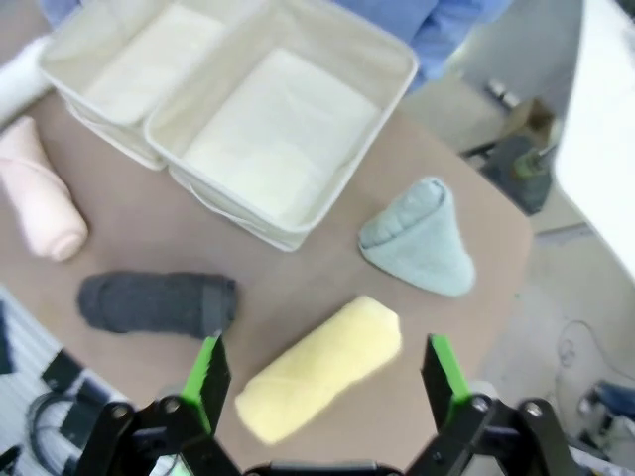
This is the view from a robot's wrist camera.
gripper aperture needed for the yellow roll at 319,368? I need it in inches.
Looks like 3.3 in.
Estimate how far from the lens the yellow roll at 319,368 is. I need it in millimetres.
Maybe 413 mm.
